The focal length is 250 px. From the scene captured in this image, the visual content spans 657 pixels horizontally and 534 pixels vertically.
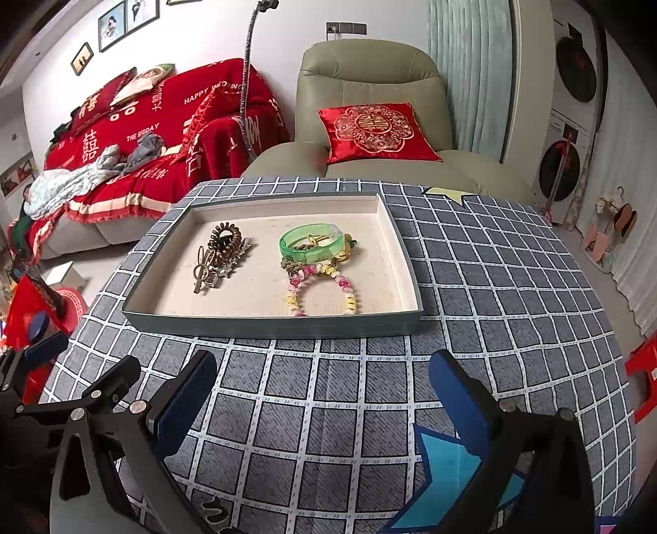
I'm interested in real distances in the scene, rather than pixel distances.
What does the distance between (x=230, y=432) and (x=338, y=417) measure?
8.3 centimetres

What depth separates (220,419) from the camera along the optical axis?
164 mm

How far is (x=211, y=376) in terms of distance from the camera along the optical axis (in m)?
0.099

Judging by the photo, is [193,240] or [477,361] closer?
[477,361]

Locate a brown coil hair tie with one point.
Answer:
(224, 242)

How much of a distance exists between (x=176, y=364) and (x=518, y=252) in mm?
453

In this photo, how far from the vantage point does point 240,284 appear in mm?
262

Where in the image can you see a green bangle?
[314,249]

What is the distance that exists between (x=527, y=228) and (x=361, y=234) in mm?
323

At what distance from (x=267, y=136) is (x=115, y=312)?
121.4 cm

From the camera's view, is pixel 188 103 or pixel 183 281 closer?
pixel 183 281

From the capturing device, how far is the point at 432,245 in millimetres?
302

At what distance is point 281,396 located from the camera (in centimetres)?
18.0

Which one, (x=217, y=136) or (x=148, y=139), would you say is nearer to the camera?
(x=217, y=136)

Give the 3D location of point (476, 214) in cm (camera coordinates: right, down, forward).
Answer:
(26.5, -11.3, 36.2)

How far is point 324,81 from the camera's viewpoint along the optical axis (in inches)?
36.84

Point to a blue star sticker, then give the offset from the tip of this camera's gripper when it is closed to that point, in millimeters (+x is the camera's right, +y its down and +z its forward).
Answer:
(452, 473), offset (93, 102, -5)

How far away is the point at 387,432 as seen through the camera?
0.156 m

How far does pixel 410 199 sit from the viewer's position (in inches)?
15.56

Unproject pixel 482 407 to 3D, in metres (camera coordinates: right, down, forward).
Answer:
(0.052, 0.041, 0.063)
